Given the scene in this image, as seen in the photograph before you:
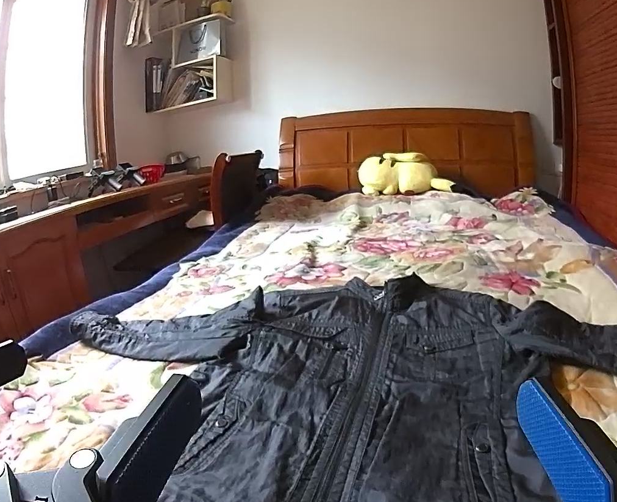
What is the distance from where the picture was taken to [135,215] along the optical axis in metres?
1.69

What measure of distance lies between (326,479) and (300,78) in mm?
2237

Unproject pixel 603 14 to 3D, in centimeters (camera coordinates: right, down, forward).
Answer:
(103.5, -91.6, 96.5)

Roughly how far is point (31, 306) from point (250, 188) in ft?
3.65

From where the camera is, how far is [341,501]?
8.93 inches

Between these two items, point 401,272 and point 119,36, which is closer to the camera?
point 401,272

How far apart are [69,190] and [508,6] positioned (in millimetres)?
2426

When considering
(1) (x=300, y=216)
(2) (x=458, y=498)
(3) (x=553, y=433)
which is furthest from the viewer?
(1) (x=300, y=216)

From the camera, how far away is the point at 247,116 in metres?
2.30

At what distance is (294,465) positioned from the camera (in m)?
0.27

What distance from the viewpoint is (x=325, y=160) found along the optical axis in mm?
2144

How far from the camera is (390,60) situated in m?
2.00

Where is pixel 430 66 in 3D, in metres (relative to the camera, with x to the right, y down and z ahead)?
(0.633, -1.021, 1.949)

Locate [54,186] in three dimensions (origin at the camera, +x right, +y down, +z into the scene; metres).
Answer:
(-1.119, -0.290, 1.463)

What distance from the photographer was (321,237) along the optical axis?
1.34 m

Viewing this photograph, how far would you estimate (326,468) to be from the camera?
0.855ft

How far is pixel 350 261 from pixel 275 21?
5.960 ft

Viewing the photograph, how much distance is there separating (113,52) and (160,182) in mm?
815

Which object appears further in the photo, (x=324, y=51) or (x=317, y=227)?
(x=324, y=51)

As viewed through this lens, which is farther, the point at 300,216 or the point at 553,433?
the point at 300,216

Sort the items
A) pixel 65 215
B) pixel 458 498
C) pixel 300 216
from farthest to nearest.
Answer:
pixel 300 216, pixel 65 215, pixel 458 498

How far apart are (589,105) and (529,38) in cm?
77.7

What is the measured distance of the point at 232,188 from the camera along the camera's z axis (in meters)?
1.64
